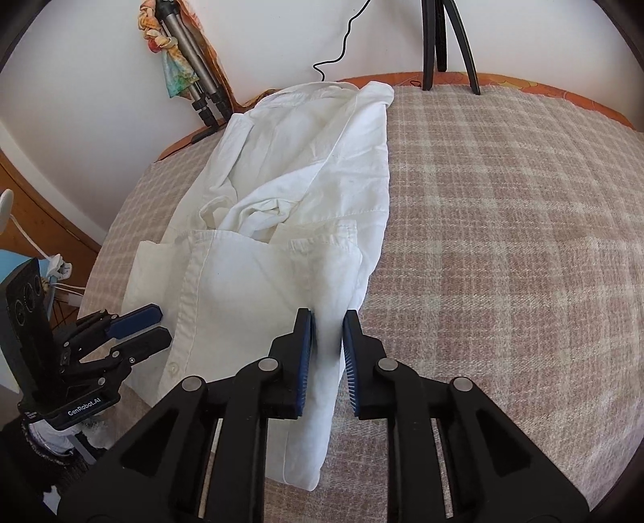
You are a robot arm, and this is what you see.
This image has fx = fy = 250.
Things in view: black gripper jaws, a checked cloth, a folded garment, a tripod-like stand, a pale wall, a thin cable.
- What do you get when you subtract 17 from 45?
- Subtracting 17 from 45 gives 28.
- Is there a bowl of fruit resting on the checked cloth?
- No, there is no bowl of fruit on the cloth.
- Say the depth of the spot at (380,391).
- 7.0 centimeters
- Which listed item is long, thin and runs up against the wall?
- The thin cable
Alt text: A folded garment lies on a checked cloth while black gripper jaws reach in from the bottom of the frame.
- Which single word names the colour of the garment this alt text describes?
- White
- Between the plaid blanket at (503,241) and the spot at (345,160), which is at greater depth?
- the spot at (345,160)
